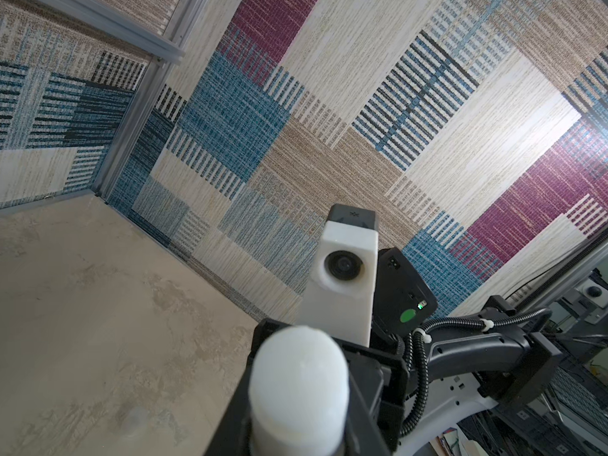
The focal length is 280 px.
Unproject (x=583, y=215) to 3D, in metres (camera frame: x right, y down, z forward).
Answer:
(0.628, -0.026, 0.644)

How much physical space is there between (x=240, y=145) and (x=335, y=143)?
0.227 metres

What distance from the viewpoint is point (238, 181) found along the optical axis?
27.35 inches

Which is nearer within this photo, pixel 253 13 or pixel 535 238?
pixel 253 13

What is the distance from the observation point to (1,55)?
0.370 metres

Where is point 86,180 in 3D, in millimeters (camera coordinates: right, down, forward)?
(-535, -109, 672)

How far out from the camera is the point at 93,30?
45.8 cm

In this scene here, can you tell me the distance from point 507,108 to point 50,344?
0.899 m

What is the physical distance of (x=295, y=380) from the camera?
0.199 feet

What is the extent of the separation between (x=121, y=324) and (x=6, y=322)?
5.73 inches

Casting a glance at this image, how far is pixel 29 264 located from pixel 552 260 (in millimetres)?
1073

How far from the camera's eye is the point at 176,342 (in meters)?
0.535

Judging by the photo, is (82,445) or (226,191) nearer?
(82,445)

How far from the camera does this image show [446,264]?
2.308 ft

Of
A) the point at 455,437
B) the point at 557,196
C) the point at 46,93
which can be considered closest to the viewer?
the point at 46,93

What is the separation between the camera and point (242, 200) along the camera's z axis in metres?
0.708

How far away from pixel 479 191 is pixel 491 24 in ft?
1.012

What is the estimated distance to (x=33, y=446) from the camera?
0.318 metres

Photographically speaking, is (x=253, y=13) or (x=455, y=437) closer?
(x=253, y=13)

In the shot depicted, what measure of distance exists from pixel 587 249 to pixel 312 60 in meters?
0.737

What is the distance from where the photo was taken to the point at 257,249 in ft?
2.442

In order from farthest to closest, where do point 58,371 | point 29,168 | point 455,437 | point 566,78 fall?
point 455,437, point 566,78, point 29,168, point 58,371

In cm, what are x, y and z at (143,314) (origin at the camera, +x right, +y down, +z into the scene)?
(-30.8, 15.4, 53.0)
